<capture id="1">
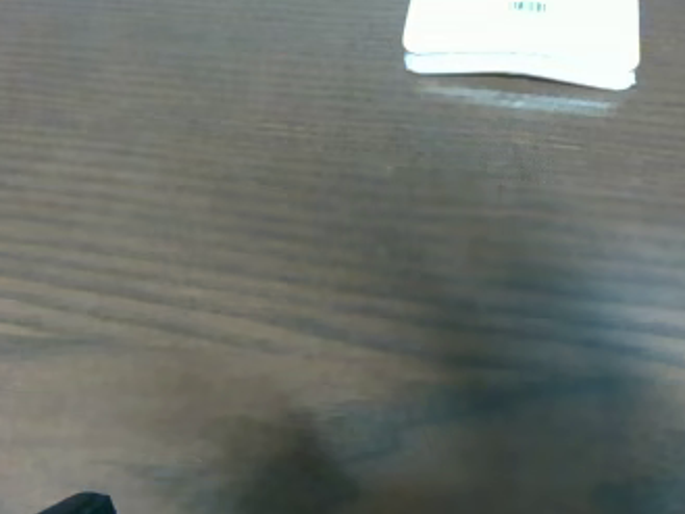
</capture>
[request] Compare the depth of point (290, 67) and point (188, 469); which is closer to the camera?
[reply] The closer one is point (188, 469).
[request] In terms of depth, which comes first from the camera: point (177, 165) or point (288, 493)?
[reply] Point (288, 493) is in front.
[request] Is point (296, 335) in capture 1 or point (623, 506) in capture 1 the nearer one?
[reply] Point (623, 506) in capture 1 is in front.
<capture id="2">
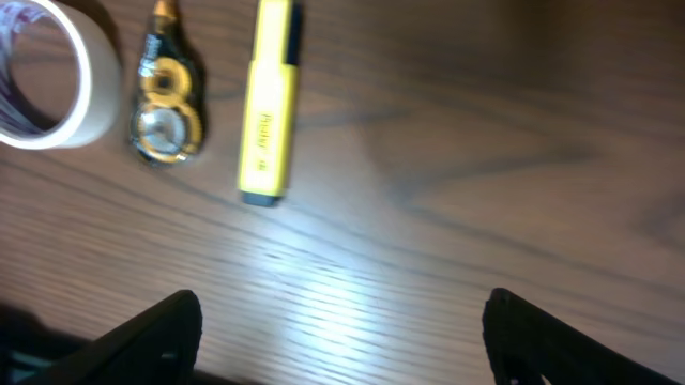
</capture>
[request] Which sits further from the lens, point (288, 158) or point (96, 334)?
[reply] Farther: point (96, 334)
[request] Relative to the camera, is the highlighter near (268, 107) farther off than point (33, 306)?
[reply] No
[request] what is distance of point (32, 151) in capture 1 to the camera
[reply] Point (32, 151) in capture 1 sits about 243 mm away.
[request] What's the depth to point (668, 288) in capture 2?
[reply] Its depth is about 197 mm.
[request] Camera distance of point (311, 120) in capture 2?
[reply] I'd say 207 mm.
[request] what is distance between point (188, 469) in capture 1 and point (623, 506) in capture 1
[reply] ~114 mm
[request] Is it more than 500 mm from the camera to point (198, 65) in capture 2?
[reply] No
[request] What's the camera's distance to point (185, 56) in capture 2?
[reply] 208 mm or so.
